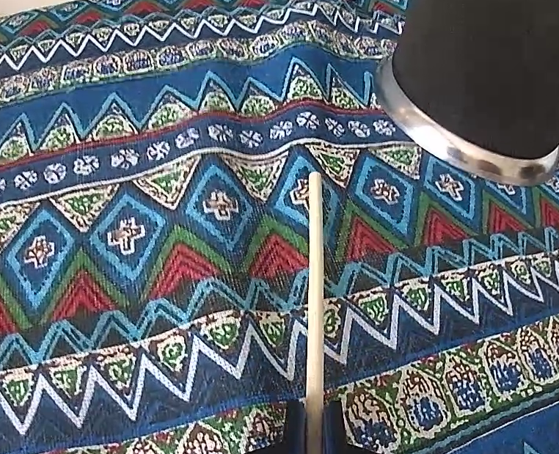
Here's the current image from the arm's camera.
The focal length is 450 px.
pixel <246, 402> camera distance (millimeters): 128
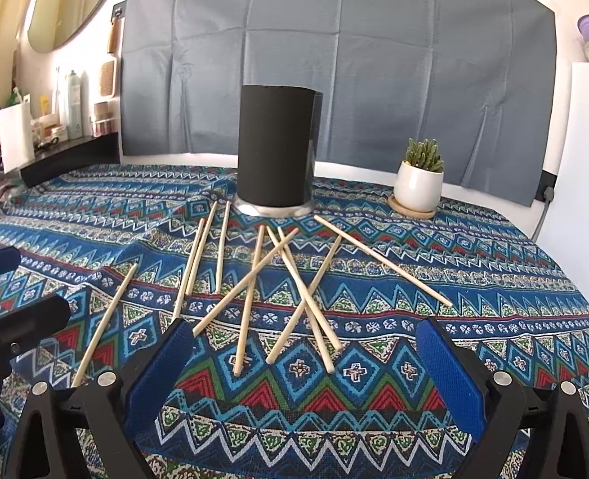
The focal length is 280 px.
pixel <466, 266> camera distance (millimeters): 278
